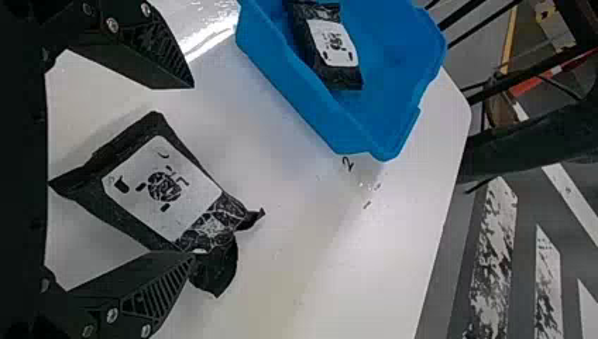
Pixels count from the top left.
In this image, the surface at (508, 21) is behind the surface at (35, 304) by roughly 417 cm.
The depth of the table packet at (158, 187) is 22 cm.
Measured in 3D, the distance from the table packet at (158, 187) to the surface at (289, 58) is 17 cm.
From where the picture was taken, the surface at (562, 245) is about 283 cm away.
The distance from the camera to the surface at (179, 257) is 14 cm.
